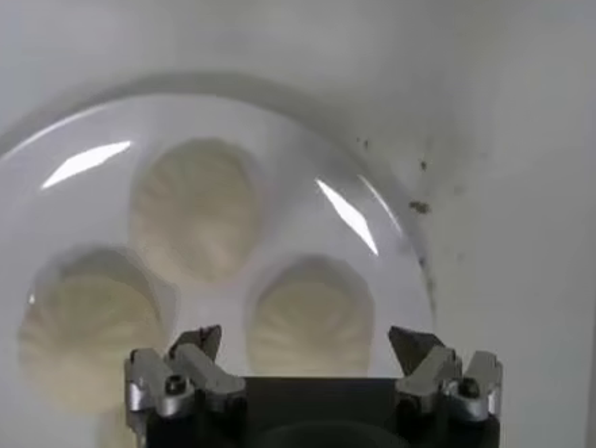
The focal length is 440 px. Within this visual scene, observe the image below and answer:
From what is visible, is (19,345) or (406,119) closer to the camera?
(19,345)

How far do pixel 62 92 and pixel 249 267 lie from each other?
161 millimetres

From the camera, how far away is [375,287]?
298mm

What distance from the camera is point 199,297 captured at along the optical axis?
282 millimetres

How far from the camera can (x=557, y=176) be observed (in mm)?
335

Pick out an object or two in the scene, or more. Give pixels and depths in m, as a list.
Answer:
- baozi [192, 225]: 0.277 m
- plate [11, 224]: 0.254 m

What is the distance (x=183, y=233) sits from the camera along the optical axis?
10.88 inches

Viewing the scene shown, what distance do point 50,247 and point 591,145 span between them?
1.268 ft

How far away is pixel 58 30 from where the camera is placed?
27.4 cm

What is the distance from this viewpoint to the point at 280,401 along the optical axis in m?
0.149

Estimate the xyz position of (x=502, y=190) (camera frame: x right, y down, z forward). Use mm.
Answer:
(149, -25, 327)

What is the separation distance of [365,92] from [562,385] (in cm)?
26.5

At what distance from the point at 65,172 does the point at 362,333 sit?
21.3 cm

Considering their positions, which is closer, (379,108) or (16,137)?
(16,137)

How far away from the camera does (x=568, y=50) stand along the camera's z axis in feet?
1.099

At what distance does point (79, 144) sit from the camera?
0.256m

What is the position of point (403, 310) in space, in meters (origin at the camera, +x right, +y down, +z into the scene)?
(0.071, 0.058, 0.300)

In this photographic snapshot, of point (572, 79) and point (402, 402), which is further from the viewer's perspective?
point (572, 79)
